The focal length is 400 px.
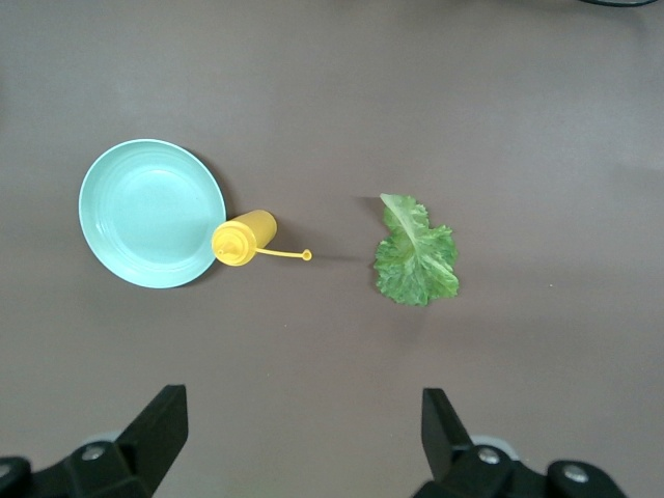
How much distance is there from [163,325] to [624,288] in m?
0.660

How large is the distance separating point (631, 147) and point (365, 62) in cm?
36.3

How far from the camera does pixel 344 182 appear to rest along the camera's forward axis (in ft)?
1.768

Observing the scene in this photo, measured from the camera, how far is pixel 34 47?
0.516 meters

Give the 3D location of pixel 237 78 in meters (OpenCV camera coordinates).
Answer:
(-0.126, -0.223, 0.516)

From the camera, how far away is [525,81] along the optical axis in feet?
1.662

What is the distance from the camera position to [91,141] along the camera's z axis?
21.18 inches

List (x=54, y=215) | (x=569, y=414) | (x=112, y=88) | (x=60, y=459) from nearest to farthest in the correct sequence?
(x=112, y=88) < (x=54, y=215) < (x=569, y=414) < (x=60, y=459)

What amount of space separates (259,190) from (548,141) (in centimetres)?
38.6

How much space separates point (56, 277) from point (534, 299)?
2.255 ft

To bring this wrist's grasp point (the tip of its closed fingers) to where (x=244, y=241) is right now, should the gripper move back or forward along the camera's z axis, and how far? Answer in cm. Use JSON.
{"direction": "forward", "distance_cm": 24.6}

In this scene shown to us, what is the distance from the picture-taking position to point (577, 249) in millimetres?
547

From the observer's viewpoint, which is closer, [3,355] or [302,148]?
[302,148]

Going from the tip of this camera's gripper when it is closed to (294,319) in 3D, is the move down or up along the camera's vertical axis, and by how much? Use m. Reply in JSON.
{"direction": "down", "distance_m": 0.039}

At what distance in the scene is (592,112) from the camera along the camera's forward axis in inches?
20.15

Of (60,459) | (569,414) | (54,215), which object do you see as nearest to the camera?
(54,215)

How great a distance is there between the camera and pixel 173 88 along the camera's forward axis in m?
0.521

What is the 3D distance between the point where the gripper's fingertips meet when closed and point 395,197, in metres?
0.394

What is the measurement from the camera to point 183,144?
21.06 inches

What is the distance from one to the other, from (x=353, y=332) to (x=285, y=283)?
0.120 metres

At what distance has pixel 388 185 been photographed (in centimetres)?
53.8

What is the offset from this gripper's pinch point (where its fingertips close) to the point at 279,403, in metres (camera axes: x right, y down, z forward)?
(-0.072, 0.172, 0.444)

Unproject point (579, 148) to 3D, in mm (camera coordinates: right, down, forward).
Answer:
(321, -133, 521)

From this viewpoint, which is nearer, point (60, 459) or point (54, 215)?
point (54, 215)

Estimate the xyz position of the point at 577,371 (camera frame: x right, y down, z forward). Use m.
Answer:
(0.356, 0.178, 0.583)

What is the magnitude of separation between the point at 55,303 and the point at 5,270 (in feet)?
0.274
